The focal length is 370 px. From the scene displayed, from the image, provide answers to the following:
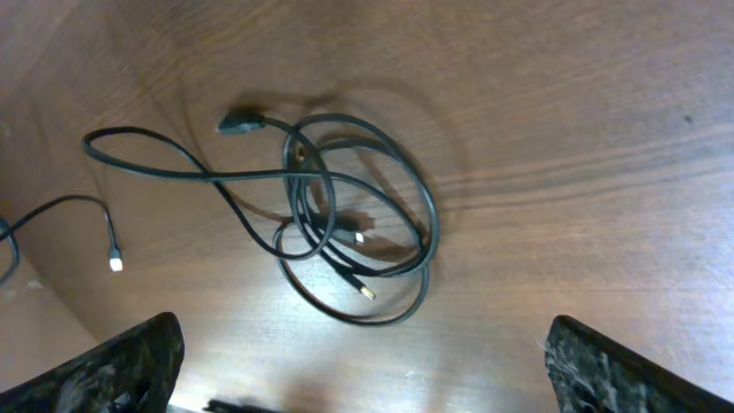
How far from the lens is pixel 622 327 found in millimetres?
252

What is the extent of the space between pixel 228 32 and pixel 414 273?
0.24m

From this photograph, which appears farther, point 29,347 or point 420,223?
point 29,347

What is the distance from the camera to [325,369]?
464 mm

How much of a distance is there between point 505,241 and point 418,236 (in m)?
0.06

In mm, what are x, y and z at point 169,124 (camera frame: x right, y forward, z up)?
(-192, 365, 79)

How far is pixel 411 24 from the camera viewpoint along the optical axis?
0.716 ft

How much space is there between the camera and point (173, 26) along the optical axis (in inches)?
11.85

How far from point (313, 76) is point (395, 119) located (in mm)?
67

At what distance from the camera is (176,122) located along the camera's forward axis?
35.8 centimetres

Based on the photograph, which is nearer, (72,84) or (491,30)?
(491,30)

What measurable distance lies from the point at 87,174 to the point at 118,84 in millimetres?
196

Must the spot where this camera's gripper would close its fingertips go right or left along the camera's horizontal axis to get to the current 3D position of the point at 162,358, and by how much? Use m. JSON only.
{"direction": "left", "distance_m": 0.046}

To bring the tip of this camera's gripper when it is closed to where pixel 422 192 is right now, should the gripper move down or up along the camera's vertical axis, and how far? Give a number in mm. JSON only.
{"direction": "up", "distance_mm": 44}

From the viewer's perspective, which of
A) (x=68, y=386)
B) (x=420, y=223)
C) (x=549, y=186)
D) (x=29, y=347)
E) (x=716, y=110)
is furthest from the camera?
(x=29, y=347)

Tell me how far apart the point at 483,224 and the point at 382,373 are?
9.24 inches

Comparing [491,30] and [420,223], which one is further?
[420,223]

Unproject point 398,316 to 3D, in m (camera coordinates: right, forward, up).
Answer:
(0.033, 0.349, -0.104)

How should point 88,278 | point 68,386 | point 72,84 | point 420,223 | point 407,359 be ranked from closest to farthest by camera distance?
1. point 68,386
2. point 420,223
3. point 407,359
4. point 72,84
5. point 88,278

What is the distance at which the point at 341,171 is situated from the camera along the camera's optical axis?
29.6 centimetres

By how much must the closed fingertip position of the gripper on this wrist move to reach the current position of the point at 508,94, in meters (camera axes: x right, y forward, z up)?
(0.083, 0.118, 0.098)

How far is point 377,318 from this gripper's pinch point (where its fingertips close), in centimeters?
28.2

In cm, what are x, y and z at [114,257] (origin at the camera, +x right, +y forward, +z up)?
(-39.6, 58.6, -8.4)

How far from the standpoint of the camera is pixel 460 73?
0.22 meters

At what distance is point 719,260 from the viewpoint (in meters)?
0.20

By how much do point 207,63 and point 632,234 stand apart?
0.33m

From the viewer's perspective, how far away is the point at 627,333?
0.25 metres
